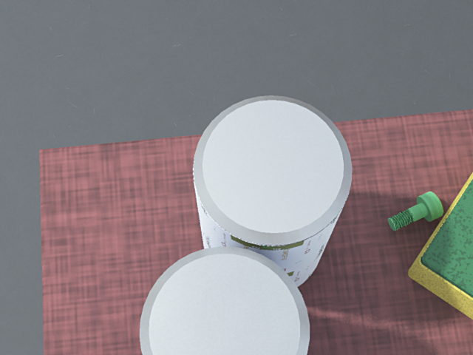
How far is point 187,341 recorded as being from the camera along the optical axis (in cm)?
30.0

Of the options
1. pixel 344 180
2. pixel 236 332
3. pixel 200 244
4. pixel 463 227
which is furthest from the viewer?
pixel 200 244

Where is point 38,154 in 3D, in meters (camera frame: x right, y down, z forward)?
(-0.319, -0.038, 1.272)

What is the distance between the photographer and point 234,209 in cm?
31.7

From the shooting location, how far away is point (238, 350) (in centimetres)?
29.9

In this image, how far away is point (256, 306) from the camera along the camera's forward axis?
11.99 inches

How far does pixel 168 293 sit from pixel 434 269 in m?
0.155

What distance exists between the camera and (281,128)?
12.95 inches

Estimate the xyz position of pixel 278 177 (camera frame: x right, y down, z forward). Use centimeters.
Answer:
(1.7, 0.0, 32.2)

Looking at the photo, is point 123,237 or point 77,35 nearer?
point 123,237

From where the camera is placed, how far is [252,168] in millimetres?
323

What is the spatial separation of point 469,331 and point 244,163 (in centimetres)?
18.0

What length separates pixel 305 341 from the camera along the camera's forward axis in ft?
0.994

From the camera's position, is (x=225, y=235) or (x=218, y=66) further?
(x=218, y=66)

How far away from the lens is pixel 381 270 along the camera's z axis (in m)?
0.433

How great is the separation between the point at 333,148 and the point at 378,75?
1024mm

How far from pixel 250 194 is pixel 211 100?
39.14 inches
